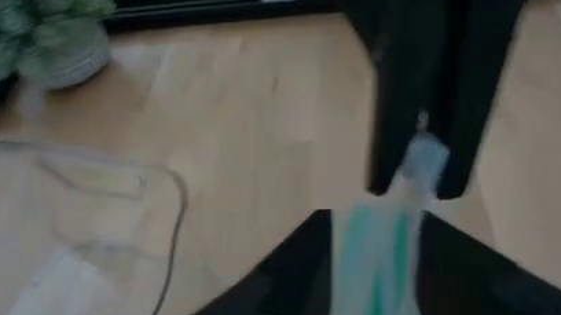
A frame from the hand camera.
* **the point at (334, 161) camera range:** 0.37 m
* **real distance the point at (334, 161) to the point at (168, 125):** 0.17 m
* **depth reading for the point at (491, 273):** 0.07 m
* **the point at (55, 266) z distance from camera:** 0.36 m
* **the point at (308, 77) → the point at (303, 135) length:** 0.08 m
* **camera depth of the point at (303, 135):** 0.40 m
